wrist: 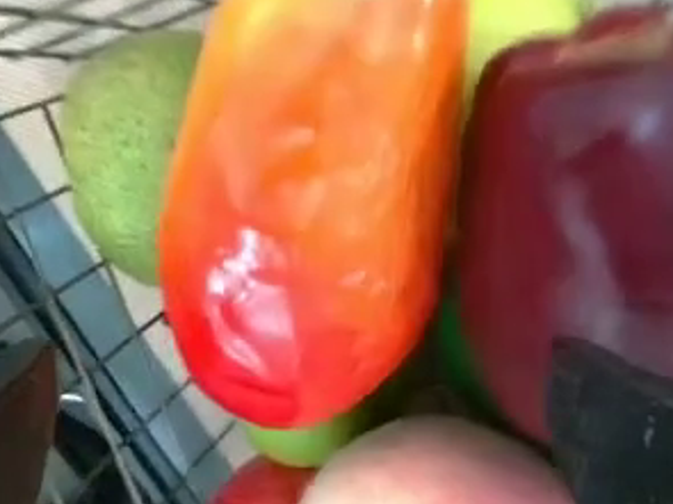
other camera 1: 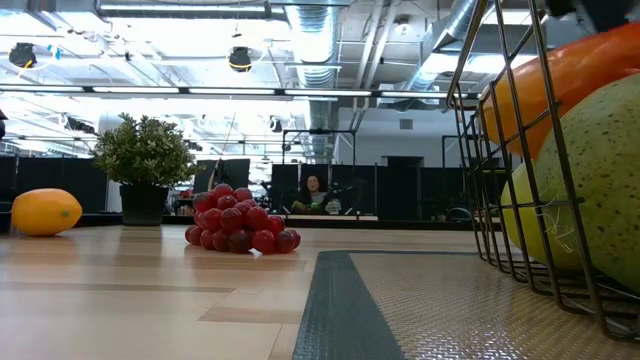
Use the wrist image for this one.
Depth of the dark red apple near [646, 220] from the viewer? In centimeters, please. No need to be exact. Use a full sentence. The camera is separated from the dark red apple near [646, 220] by 13 cm.
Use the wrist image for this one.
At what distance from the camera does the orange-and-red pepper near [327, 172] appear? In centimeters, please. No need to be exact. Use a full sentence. Measured from the camera, the orange-and-red pepper near [327, 172] is 13 cm away.
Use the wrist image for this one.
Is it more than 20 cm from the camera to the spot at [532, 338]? no
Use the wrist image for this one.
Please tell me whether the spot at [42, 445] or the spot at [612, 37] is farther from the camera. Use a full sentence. In terms of distance to the camera, between the spot at [42, 445] and the spot at [612, 37] the larger belongs to the spot at [612, 37].
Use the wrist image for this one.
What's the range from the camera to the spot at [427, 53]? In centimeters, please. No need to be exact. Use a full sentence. The camera's distance to the spot at [427, 53] comes out to 13 cm.
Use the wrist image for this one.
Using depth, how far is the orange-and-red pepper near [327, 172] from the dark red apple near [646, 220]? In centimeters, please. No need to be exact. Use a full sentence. The vector from the orange-and-red pepper near [327, 172] to the dark red apple near [646, 220] has a length of 5 cm.
